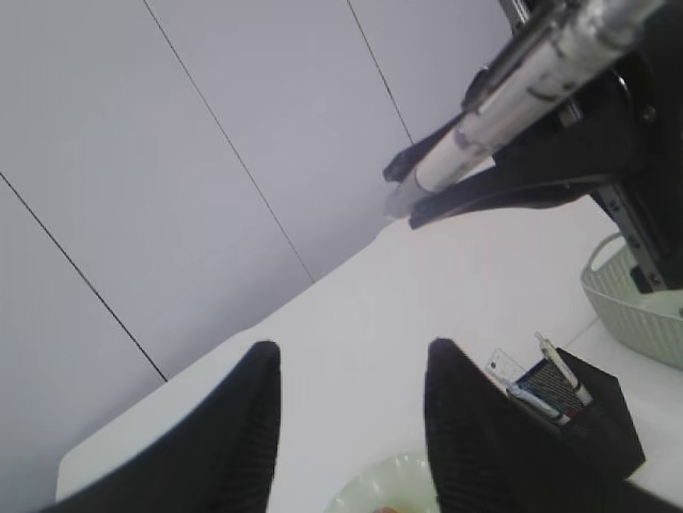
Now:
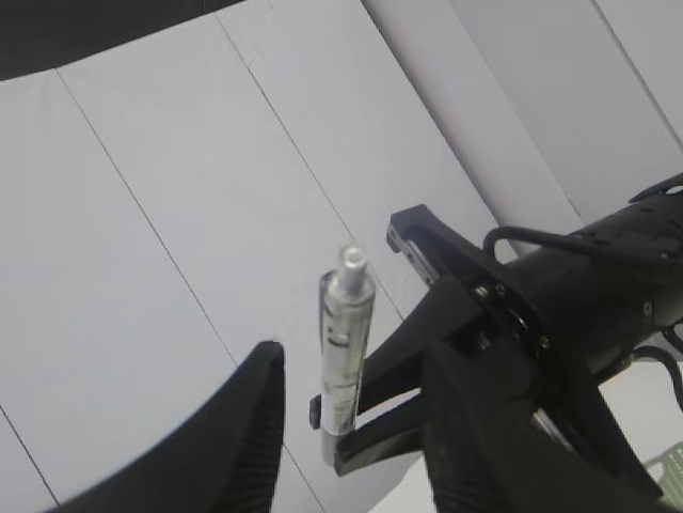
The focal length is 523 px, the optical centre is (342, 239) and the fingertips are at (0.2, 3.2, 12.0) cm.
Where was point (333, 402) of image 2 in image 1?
[464, 158]
